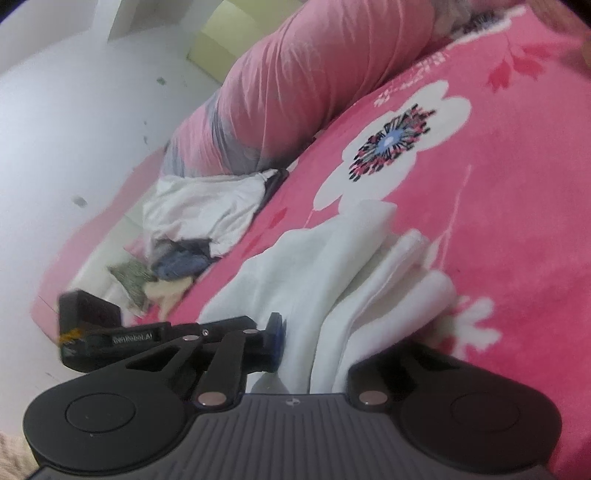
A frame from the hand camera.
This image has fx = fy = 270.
Q1. Is the point at (x=187, y=314) nearer the camera than the point at (x=130, y=276), or is it the reverse?
A1. It's the point at (x=187, y=314).

Q2. Checking: how far is the point at (x=391, y=78) from my camera right now? Report lengths in millimetres.
A2. The point at (x=391, y=78) sits about 473 mm away.

Q3. Which is at a greater distance from the camera, the point at (x=188, y=245) or the point at (x=406, y=452)?
A3. It's the point at (x=188, y=245).

Q4. does the point at (x=89, y=258) exceed 480 mm in distance from the camera
A4. yes

Q5. How far does the camera sit from the point at (x=258, y=163)? Report lengths in millimetres.
A5. Somewhere near 716 mm.

